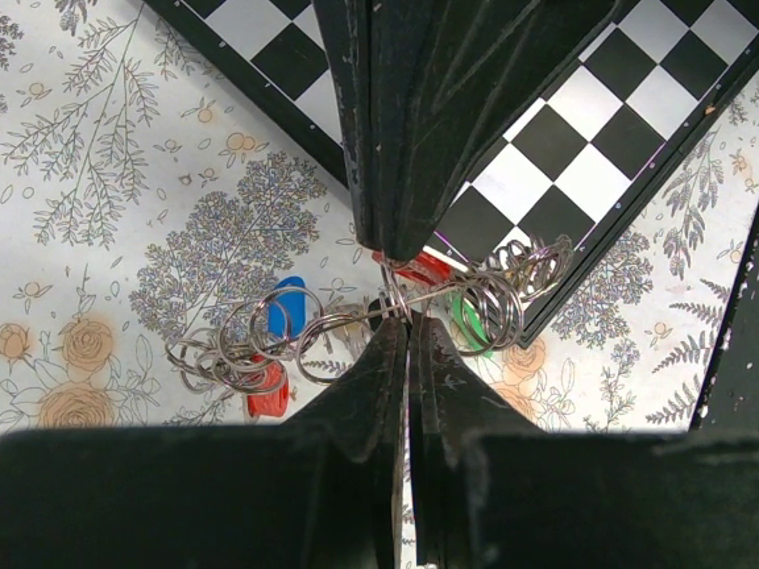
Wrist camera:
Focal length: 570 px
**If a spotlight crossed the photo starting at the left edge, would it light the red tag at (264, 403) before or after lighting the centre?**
Before

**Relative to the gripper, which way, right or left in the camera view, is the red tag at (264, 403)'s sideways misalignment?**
Left

